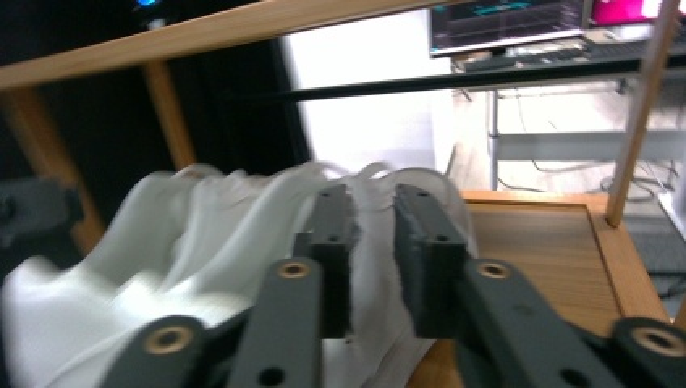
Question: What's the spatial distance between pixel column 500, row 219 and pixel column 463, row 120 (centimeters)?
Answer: about 305.8 cm

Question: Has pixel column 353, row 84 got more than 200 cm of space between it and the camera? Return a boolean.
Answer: false

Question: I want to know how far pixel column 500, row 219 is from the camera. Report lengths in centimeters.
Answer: about 30.9 cm

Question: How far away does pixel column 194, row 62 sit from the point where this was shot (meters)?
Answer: about 1.469 m

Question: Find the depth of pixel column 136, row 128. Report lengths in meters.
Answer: about 1.307 m

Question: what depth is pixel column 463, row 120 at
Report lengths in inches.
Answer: about 123.3 in

